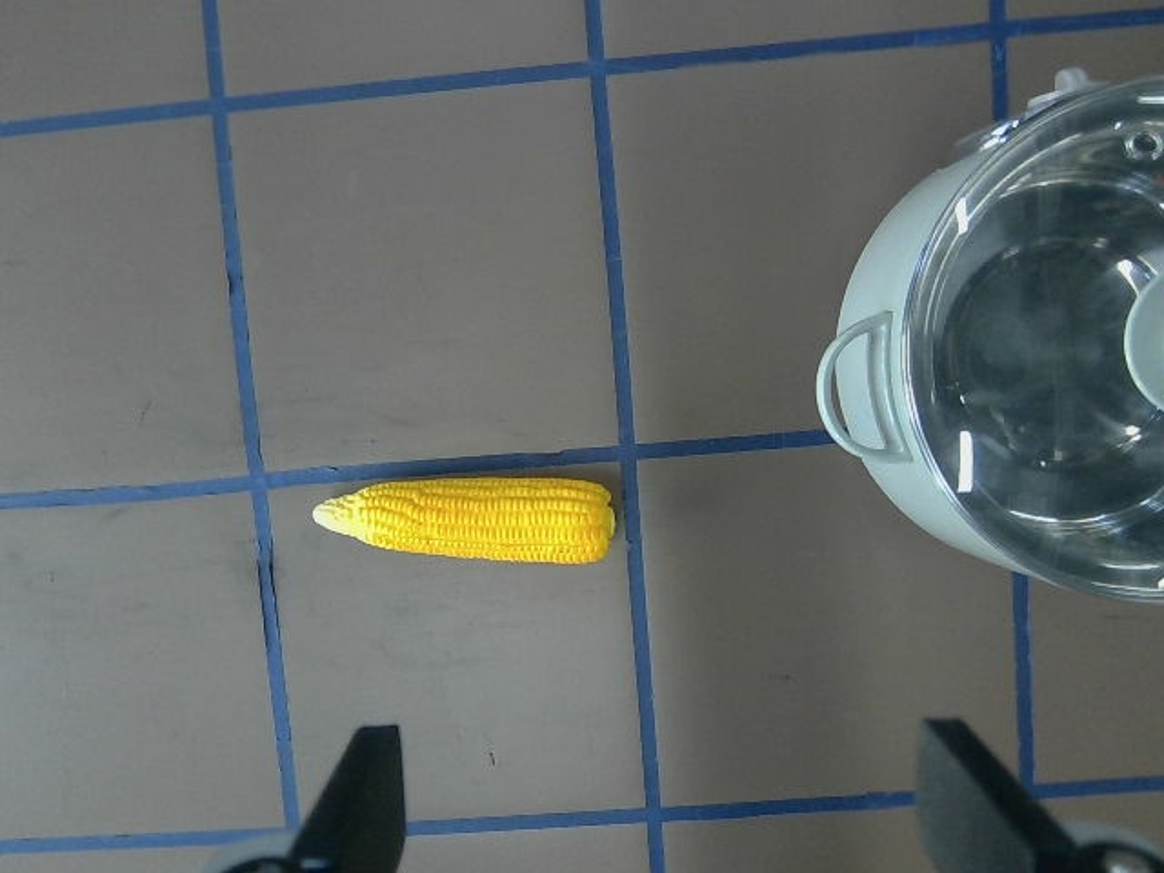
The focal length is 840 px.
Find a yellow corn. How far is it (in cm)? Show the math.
Pixel: (499, 519)
Opposite edges: (313, 514), (613, 522)
Apparent span = √((613 − 313)² + (522 − 514)²) = 300 px
Real span ≈ 18.6 cm
Depth = focal length × real span / apparent span = 840 × 18.6 / 300 = 52.1 cm
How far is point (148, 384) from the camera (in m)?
0.545
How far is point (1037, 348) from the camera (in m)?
0.474
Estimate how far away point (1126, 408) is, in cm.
47.5
